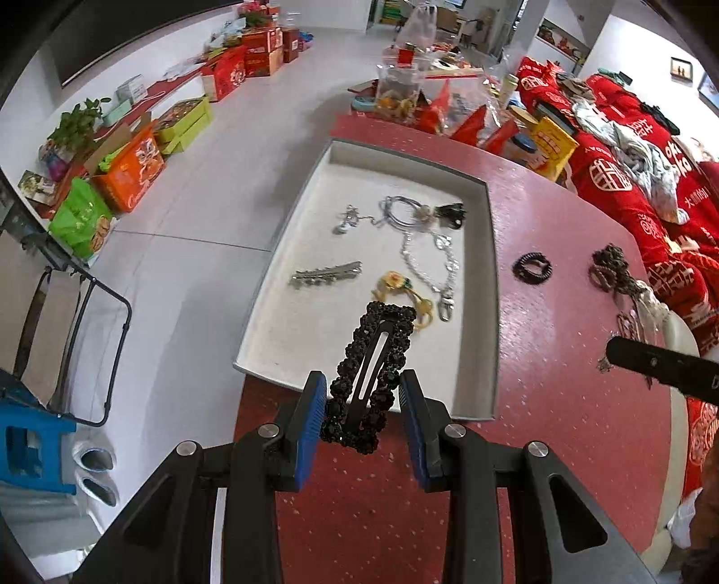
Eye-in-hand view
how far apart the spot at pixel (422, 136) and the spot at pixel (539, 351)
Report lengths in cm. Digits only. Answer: 37.4
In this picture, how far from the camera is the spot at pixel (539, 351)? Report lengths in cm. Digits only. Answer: 26.4
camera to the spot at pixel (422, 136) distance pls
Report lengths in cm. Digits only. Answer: 39.5
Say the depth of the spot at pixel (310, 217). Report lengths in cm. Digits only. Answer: 28.4
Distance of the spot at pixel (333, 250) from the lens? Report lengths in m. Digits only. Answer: 0.271
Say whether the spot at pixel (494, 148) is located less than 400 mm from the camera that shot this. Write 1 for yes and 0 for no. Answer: 0
